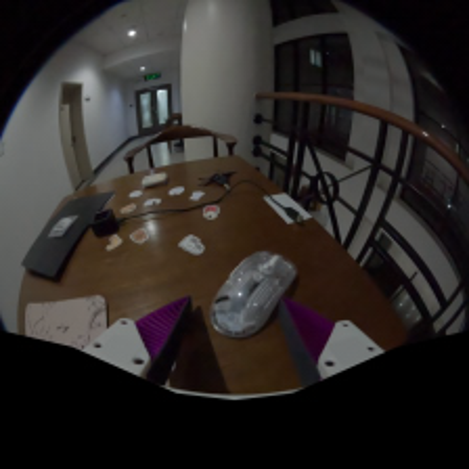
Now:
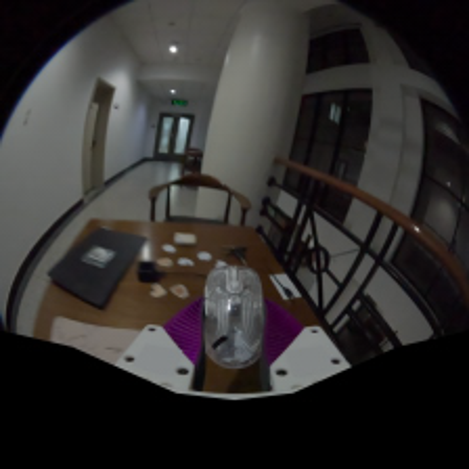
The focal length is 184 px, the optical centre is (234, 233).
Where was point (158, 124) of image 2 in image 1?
[135, 102]
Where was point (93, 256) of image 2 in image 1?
[57, 228]
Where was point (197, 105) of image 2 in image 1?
[171, 74]
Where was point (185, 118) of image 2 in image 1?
[162, 89]
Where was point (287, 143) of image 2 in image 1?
[268, 80]
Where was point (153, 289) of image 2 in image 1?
[110, 242]
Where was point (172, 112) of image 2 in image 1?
[147, 87]
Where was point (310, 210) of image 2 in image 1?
[306, 135]
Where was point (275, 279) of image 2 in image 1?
[272, 200]
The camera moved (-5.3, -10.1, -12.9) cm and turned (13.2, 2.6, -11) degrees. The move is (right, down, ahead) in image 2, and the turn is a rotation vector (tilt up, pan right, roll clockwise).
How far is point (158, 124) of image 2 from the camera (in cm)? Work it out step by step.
Same point in image 1: (135, 102)
Lens distortion: too large to triangulate
Depth ≈ 556.5 cm
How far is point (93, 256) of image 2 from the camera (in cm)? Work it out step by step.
Same point in image 1: (57, 228)
Lens distortion: too large to triangulate
Depth ≈ 40.1 cm
